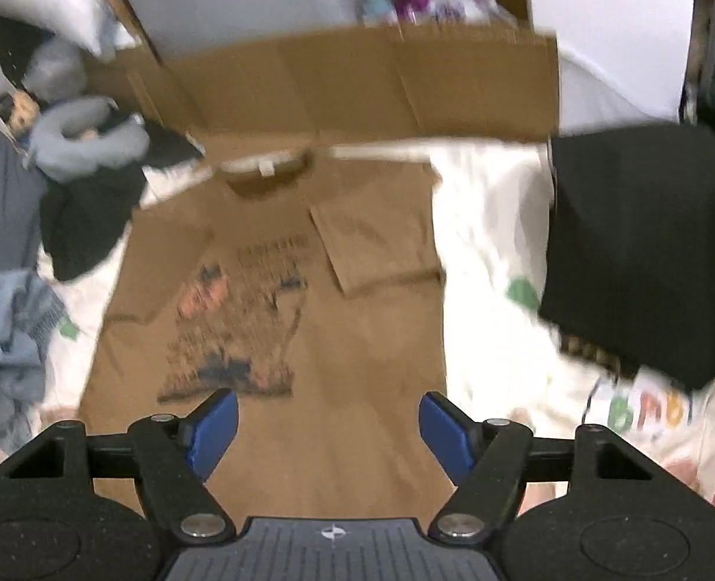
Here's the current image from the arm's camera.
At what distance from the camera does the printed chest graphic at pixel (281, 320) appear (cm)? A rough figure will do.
Approximately 56cm.

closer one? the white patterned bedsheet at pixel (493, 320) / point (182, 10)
The white patterned bedsheet at pixel (493, 320).

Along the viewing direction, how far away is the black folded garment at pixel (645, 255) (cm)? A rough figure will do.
Estimated at 40cm.

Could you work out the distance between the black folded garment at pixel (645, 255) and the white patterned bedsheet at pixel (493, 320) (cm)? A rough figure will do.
It comes to 19cm.

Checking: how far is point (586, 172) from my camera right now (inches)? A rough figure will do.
Its depth is about 17in.

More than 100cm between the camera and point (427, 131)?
No.

